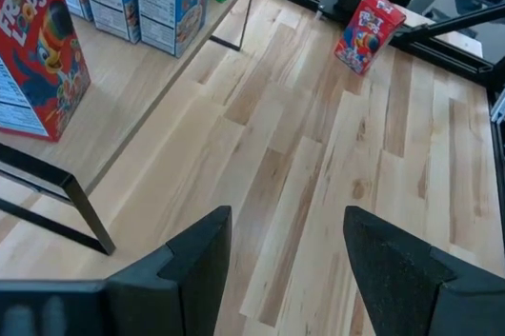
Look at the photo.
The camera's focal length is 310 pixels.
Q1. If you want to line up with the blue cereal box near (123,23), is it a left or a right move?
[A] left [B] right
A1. A

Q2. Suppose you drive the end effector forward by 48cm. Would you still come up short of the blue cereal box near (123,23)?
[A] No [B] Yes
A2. A

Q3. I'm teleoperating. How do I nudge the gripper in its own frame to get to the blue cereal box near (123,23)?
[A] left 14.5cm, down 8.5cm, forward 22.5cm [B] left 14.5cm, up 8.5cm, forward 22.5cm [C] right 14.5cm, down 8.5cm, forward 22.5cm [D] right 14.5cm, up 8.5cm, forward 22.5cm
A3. B

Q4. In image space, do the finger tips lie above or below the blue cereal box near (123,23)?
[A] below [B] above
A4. A

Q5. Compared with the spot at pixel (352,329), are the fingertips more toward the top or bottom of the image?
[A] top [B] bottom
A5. A

